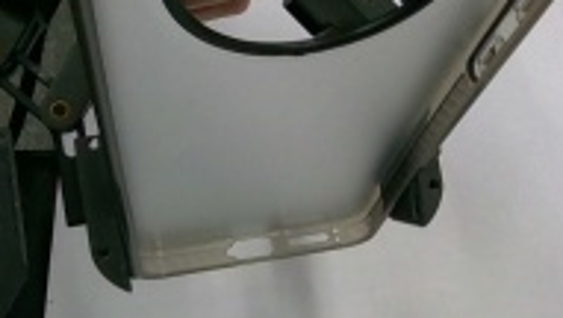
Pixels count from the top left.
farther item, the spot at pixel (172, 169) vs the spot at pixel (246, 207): The spot at pixel (246, 207)
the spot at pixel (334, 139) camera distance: 15.6 cm
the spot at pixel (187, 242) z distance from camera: 19.3 cm
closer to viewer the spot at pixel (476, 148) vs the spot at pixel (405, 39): The spot at pixel (405, 39)
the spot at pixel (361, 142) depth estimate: 16.0 cm
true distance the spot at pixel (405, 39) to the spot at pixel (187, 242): 9.9 cm
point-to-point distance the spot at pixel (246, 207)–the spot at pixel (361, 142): 4.0 cm
